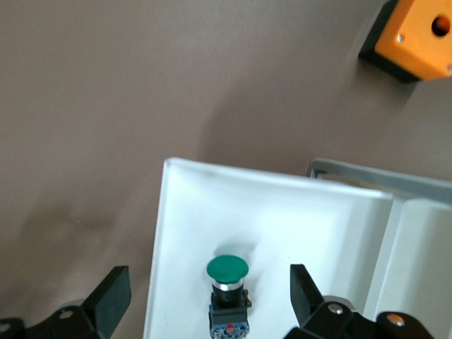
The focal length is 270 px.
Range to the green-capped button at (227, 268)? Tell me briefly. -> Around 25.9 cm.
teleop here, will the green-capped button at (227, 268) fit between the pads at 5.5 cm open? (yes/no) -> yes
